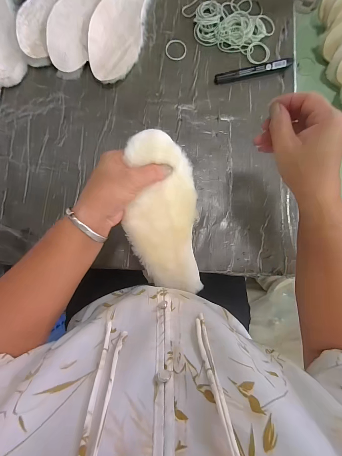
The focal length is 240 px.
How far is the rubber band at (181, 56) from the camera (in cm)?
45.8
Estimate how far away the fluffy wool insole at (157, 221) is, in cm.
33.2
